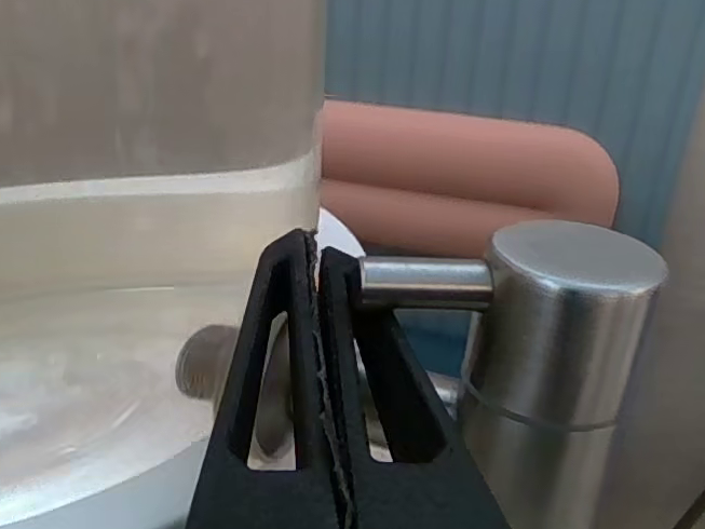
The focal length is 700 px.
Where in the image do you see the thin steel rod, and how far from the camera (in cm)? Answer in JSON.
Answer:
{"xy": [425, 282], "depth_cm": 12.9}

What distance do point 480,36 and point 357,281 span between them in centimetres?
97.3

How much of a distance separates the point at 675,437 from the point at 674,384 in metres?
0.103

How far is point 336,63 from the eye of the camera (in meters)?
1.091

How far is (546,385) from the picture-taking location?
12.4cm

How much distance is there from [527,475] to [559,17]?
0.969 m

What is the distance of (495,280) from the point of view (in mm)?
129

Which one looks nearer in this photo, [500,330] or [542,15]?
[500,330]

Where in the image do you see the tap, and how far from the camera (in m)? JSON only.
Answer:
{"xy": [561, 376], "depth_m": 0.123}

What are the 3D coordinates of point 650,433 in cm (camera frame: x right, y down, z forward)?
(48.8, 28.4, 124.8)

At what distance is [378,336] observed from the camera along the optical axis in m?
0.123

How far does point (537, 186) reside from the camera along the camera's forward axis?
1078mm

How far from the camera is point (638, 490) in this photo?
1.303m

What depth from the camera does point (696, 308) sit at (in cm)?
114.0

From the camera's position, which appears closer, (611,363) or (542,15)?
(611,363)

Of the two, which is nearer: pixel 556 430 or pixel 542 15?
pixel 556 430

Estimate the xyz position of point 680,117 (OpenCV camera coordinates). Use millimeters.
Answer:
(429, -195, 1016)

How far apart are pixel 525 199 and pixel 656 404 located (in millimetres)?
426

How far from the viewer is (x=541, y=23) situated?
100.3cm
